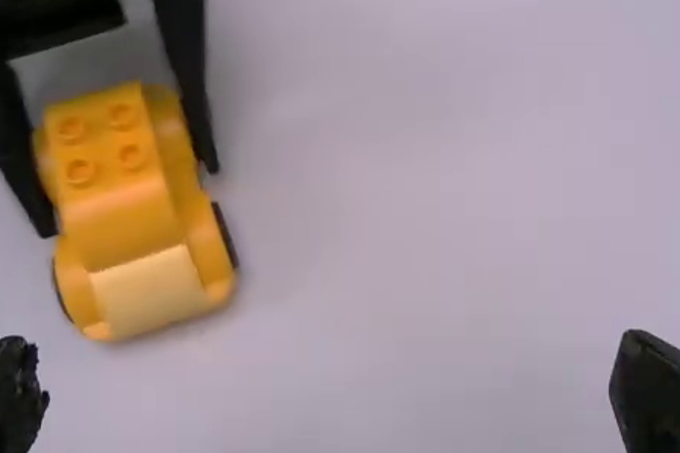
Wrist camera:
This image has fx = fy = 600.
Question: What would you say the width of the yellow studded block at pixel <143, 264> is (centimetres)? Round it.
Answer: approx. 5 cm

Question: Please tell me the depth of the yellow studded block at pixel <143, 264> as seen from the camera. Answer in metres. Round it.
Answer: approx. 0.19 m

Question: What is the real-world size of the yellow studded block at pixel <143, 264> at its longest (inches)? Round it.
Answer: approx. 3 in

